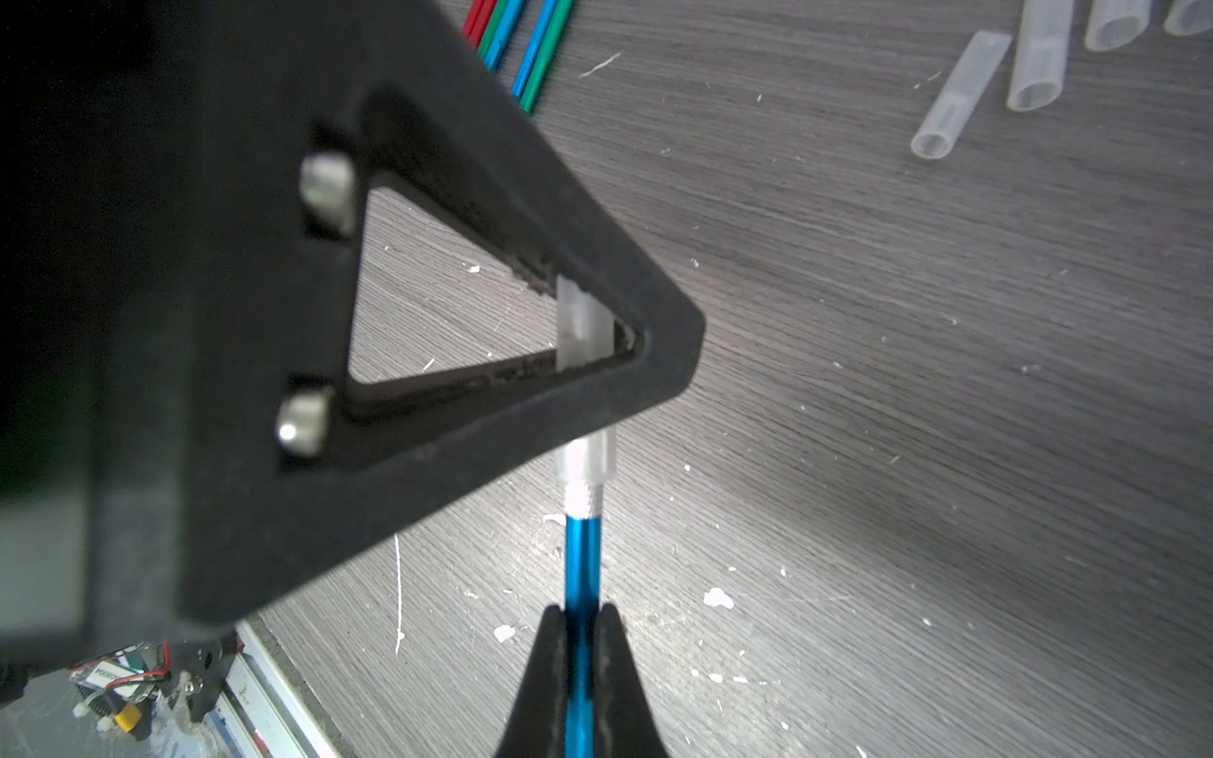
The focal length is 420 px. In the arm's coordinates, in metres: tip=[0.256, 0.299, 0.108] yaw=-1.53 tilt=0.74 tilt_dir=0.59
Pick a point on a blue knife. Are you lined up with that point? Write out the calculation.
Blue knife: at (584, 558)
Where the gripper would land if lowered straight down: (683, 544)
Gap right in the picture ≈ 0.008 m (measured parallel to the ground, though from here the point appears left of the landing spot)
Gap up in the picture ≈ 0.018 m (measured parallel to the ground, though from here the point appears below the landing spot)
Picture right, in the arm's axes = (cos(yaw), sin(yaw)) = (cos(-1.53), sin(-1.53)) = (0.041, -0.999)
Picture up, in the arm's axes = (-sin(yaw), cos(yaw)) = (0.999, 0.041)
Move = gap right · picture right + gap up · picture up = 0.008 · (0.041, -0.999) + 0.018 · (0.999, 0.041) = (0.018, -0.007) m
New position = tip + move = (0.256, 0.299) + (0.018, -0.007) = (0.274, 0.292) m
Distance to move = √(0.018² + (-0.007)²) = 0.019 m
Lined up (within 0.02 m)? 0.019 < 0.02, so yes
